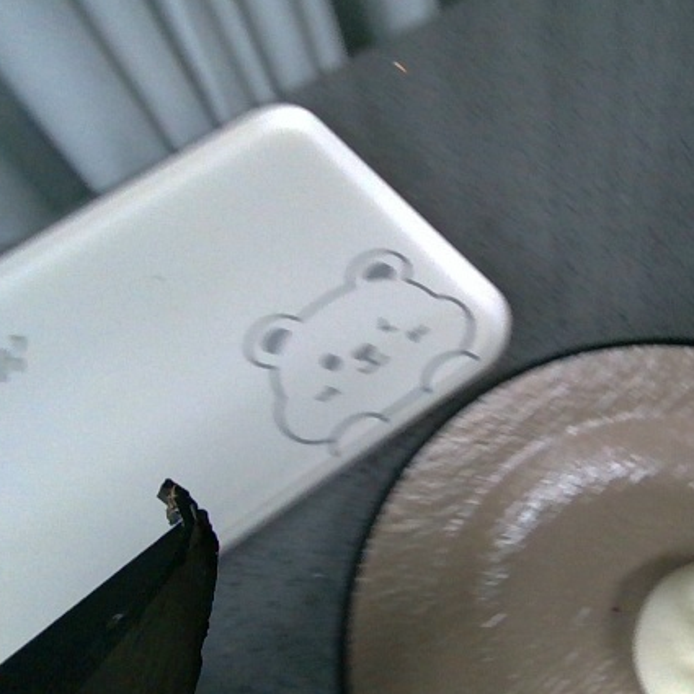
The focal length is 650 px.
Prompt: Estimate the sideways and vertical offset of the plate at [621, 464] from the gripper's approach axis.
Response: Right by 69 mm / down by 85 mm

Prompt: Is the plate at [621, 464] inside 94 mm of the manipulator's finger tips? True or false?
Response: False

